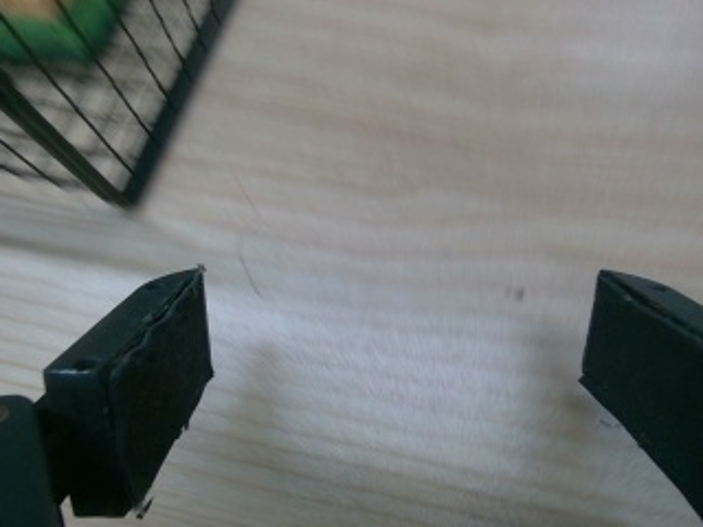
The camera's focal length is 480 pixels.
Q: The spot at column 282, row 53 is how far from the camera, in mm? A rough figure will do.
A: about 154 millimetres
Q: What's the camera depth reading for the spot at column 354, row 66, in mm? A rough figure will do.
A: about 150 millimetres
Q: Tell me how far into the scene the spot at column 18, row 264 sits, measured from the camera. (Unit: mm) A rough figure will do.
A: about 132 millimetres
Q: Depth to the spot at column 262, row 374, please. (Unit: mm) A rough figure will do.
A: about 116 millimetres
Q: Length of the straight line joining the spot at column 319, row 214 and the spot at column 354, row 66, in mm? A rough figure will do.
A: about 53 millimetres
